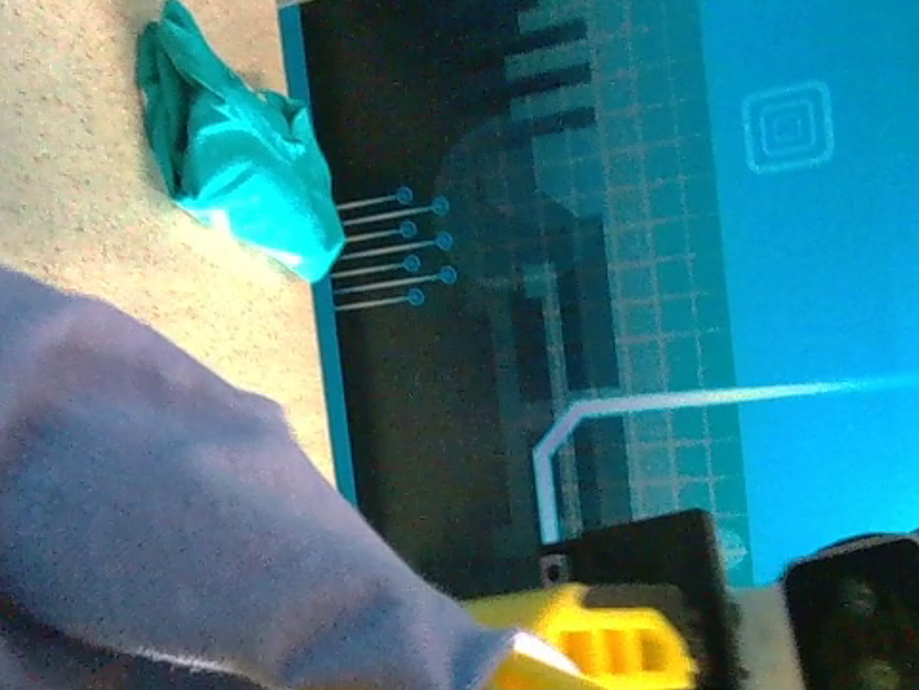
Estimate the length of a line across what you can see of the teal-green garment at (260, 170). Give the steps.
Physical size ≈ 22.9 cm
Edge pixels: (137, 68), (343, 239)
Size in pixels = √((343 − 137)² + (239 − 68)²) = 268 px
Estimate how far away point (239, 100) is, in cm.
54.4
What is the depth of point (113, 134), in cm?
50.4
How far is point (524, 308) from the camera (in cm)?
77.1
